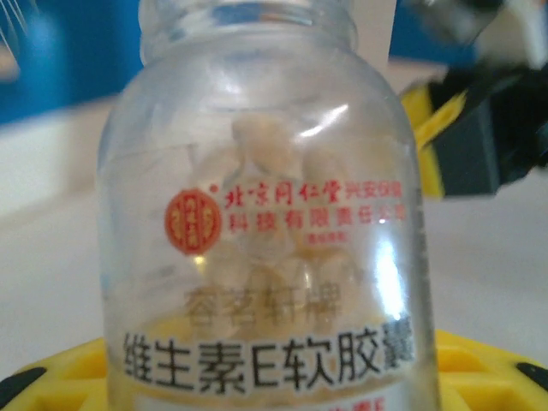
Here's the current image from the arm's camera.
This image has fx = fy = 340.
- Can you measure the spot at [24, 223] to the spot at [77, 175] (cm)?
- 11.0 centimetres
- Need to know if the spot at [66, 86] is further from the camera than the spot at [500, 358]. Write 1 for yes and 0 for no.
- 1
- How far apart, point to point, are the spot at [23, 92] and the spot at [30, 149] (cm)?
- 8.2 centimetres
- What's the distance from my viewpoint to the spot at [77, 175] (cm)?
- 57.0 centimetres
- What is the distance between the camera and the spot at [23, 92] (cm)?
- 47.8 centimetres
